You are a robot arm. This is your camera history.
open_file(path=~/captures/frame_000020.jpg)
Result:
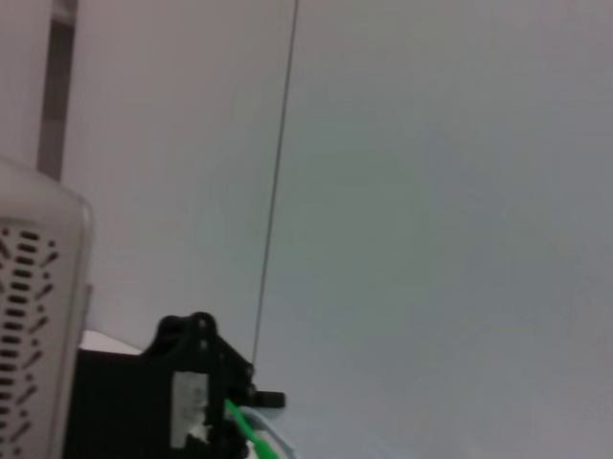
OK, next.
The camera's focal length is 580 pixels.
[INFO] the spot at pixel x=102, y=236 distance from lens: 77 cm
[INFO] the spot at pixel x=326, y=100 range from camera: 54 cm
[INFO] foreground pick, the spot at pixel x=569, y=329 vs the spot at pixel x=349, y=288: the spot at pixel x=569, y=329
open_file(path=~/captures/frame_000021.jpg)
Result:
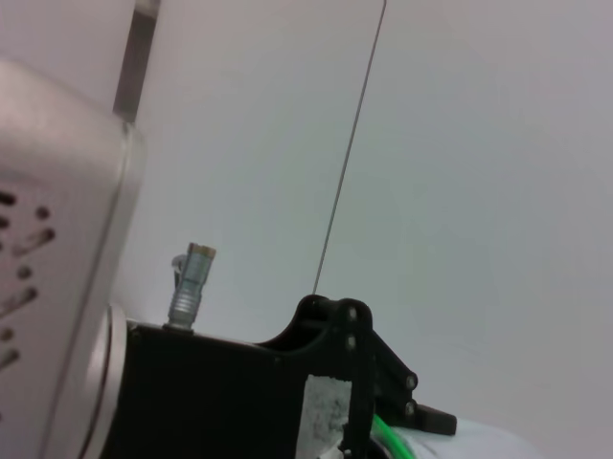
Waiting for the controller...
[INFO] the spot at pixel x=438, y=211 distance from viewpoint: 49 cm
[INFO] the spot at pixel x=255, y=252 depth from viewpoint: 64 cm
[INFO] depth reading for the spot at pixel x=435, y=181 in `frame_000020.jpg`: 47 cm
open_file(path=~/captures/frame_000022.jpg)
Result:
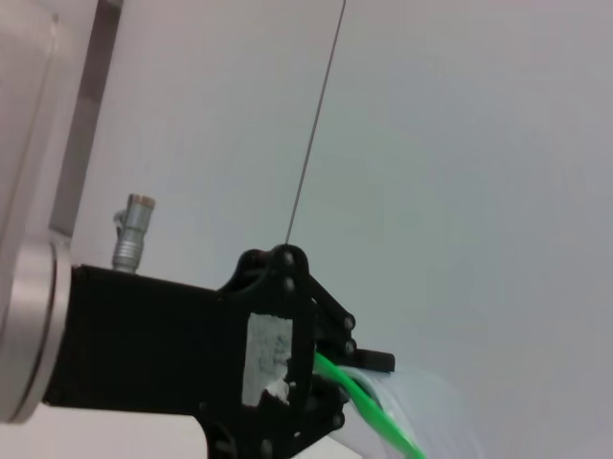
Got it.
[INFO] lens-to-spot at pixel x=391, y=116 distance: 52 cm
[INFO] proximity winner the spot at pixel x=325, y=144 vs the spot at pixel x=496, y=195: the spot at pixel x=496, y=195
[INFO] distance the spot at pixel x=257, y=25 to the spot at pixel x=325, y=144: 18 cm
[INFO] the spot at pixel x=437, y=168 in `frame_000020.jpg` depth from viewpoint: 47 cm
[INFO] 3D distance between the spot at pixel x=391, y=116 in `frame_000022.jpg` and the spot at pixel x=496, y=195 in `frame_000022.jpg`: 12 cm
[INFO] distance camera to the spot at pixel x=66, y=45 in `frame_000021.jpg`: 75 cm
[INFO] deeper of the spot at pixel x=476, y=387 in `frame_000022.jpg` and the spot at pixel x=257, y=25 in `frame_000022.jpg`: the spot at pixel x=257, y=25 in `frame_000022.jpg`
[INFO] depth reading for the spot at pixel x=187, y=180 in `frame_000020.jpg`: 67 cm
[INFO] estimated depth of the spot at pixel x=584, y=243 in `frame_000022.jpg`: 41 cm
